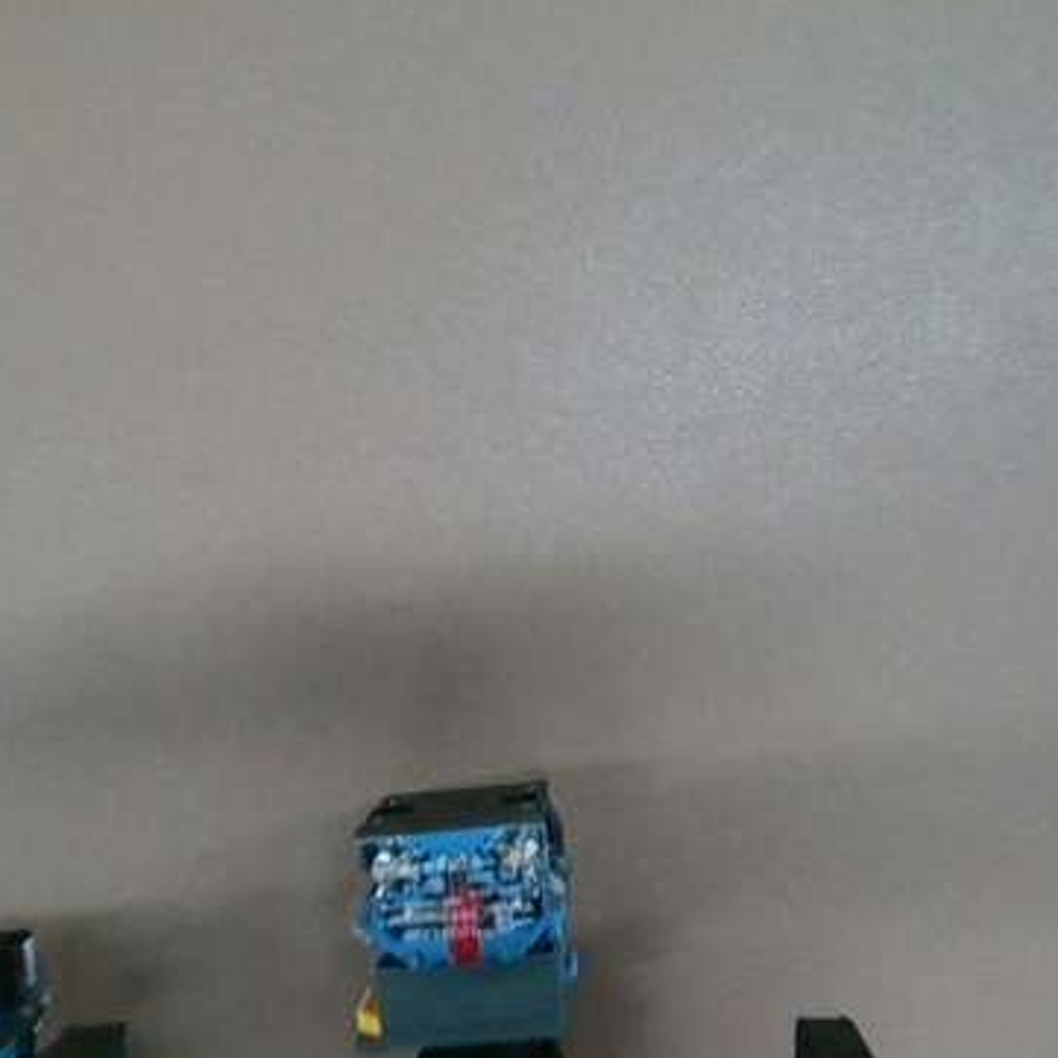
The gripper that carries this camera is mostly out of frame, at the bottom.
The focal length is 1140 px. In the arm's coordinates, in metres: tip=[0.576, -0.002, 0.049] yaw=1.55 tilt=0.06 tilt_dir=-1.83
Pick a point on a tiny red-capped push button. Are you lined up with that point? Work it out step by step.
Tiny red-capped push button: pixel (470, 1021)
Where the gripper would land: (484, 953)
Error right in the image: about -0.003 m
Error up in the image: about -0.012 m
Image right, in the arm's axes = (cos(yaw), sin(yaw)) = (cos(1.55), sin(1.55)) = (0.021, 1.000)
Image up, in the arm's axes = (-sin(yaw), cos(yaw)) = (-1.000, 0.021)
Move = error right * image right + error up * image up = -0.003 * (0.021, 1.000) + (-0.012) * (-1.000, 0.021) = (0.012, -0.003) m
Target = tip + move = (0.576, -0.002) + (0.012, -0.003) = (0.588, -0.005) m
Distance to move = sqrt(0.012^2 + (-0.003)^2) = 0.012 m
Lined up (within 0.02 m)? 0.012 < 0.02, so yes
